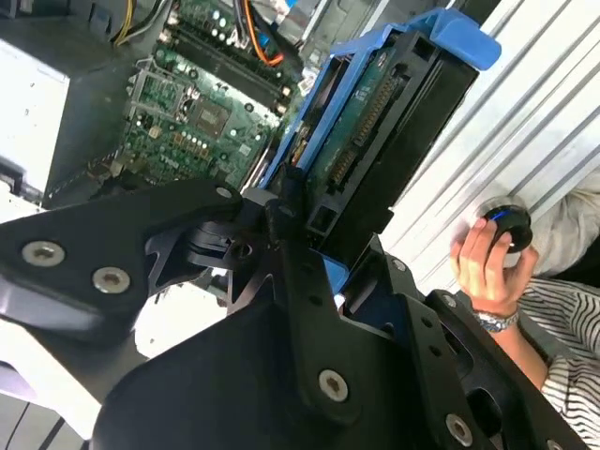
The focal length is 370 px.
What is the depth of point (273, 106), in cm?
43.8
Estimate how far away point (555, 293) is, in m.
0.744
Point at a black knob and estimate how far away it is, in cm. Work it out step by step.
Location: (505, 226)
Edges: (504, 206), (513, 253)
Span in pixels = √((513 - 504)² + (253 - 206)²) = 48 px
Real span ≈ 6.2 cm
Depth = focal length × real span / span in pixels = 370 × 6.2 / 48 = 47.8 cm
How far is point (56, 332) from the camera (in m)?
0.063
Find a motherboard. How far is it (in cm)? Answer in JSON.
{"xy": [187, 123], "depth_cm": 46.7}
